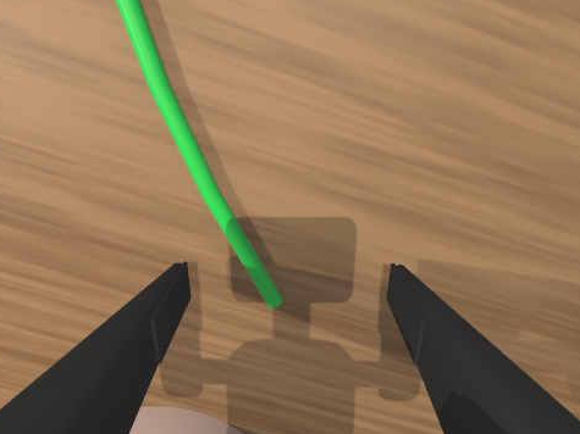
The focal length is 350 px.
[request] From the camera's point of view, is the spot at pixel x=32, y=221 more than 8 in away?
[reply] No
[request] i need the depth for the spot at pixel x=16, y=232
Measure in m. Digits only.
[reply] 0.139
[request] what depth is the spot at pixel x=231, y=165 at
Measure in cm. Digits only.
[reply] 12.6
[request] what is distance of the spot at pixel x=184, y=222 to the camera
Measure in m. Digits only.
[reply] 0.135
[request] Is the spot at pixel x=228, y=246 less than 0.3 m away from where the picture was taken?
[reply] Yes
